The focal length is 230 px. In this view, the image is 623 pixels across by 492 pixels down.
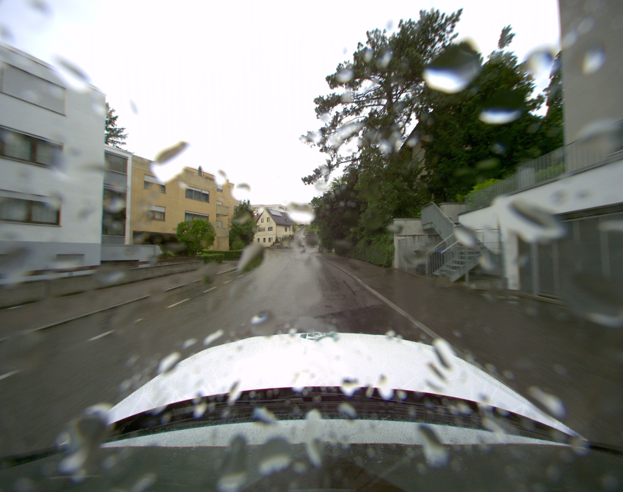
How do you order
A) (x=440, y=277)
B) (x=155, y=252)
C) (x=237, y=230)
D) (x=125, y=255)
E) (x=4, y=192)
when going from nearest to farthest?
(x=440, y=277), (x=4, y=192), (x=125, y=255), (x=155, y=252), (x=237, y=230)

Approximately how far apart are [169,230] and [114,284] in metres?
17.3

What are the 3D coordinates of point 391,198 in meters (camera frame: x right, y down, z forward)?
(4.67, -2.77, 14.28)

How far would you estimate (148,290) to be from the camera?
8012 millimetres

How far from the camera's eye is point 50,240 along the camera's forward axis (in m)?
11.2

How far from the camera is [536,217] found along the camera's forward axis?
703cm

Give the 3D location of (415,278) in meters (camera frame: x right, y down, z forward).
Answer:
(4.12, 1.38, 9.66)

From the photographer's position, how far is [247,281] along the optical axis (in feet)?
33.2

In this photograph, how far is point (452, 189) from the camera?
48.1 ft

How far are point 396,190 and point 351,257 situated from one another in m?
10.1

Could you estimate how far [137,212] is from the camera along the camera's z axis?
21300 millimetres

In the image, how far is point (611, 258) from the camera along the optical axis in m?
5.29

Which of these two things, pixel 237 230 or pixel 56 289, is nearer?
pixel 56 289

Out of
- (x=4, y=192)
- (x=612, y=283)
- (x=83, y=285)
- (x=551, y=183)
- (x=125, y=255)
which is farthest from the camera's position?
(x=125, y=255)

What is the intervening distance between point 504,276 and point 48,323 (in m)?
12.5

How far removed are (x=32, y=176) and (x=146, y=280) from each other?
24.4 ft

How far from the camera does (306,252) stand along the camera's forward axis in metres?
43.2

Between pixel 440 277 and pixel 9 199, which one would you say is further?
pixel 9 199

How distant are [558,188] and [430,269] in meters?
4.57

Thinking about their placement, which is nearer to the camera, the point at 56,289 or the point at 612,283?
the point at 612,283

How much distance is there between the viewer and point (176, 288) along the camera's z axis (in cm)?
897

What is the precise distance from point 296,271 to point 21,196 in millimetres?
13131

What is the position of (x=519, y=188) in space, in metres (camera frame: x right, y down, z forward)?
(7.11, -1.95, 8.16)
